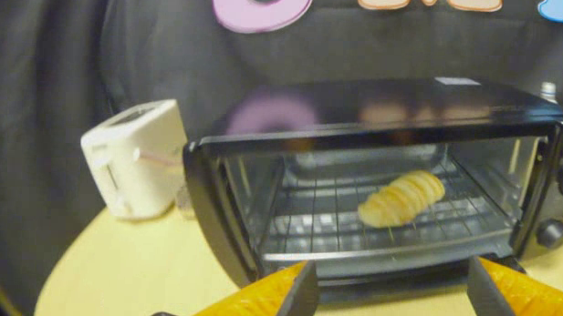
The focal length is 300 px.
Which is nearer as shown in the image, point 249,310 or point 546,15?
point 249,310

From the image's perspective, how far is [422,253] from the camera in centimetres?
25.4

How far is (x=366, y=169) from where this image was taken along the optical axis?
15.72 inches

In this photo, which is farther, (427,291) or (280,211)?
(280,211)

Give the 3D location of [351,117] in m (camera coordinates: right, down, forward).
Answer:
(0.048, -0.033, 0.201)

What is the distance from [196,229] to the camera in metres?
0.414

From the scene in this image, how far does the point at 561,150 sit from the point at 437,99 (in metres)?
0.120

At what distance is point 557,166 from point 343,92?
0.707 feet

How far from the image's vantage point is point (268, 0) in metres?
0.594

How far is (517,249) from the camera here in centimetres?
21.2

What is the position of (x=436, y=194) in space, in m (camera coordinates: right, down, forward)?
(0.147, 0.043, 0.258)

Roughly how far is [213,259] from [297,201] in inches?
5.39

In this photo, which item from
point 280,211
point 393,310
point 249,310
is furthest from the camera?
point 280,211

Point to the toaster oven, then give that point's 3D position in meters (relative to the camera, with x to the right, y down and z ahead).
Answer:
[387, 172], at (0.145, 0.024, 0.394)

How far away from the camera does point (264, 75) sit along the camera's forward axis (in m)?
0.676

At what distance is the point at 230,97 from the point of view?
719mm

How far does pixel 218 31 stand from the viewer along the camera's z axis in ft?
2.131

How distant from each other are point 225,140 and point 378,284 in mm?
191
